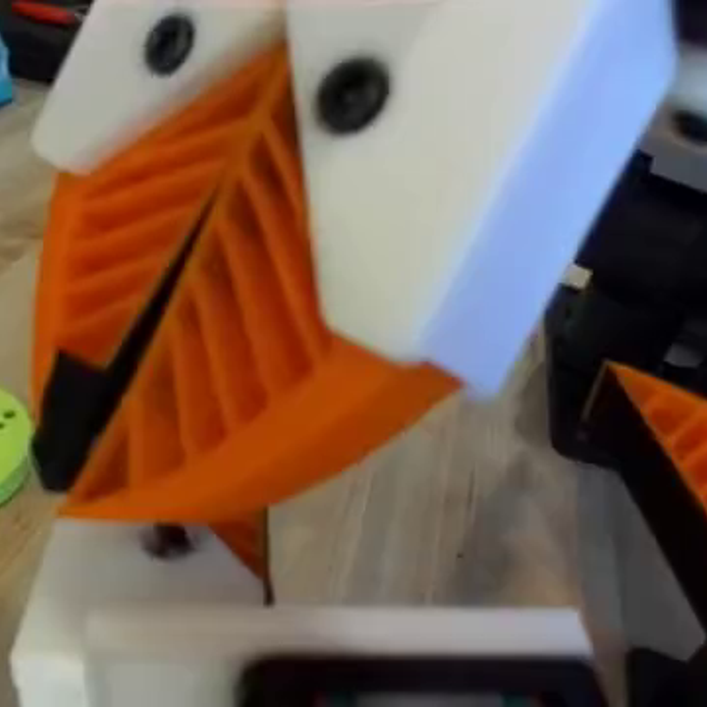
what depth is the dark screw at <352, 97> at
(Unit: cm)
10.0 centimeters.
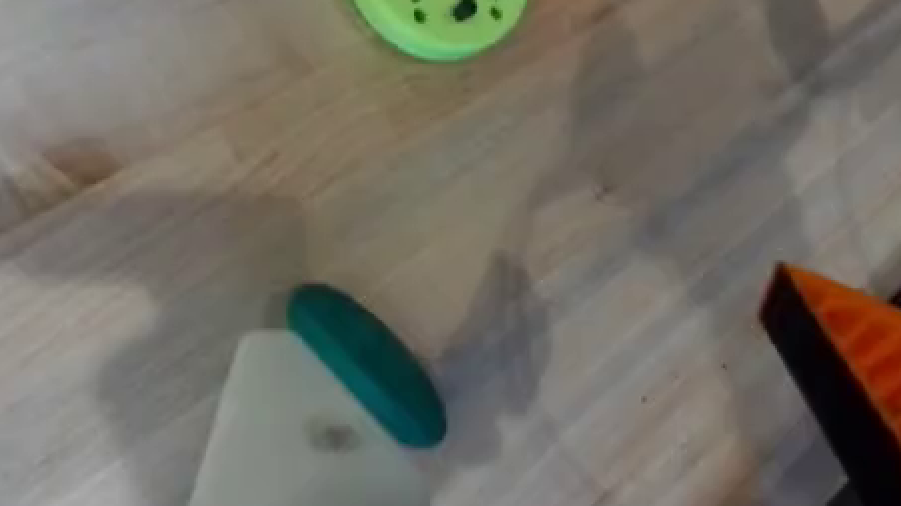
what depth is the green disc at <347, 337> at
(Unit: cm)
28.9 centimeters.
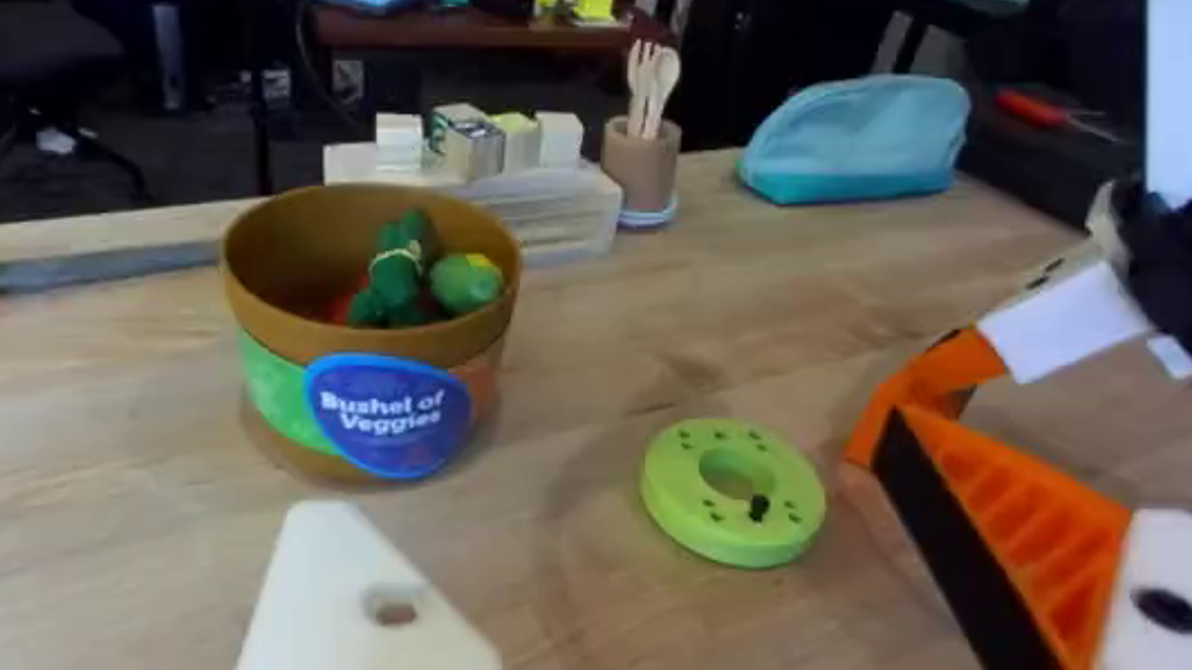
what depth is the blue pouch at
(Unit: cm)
70.5 centimeters.
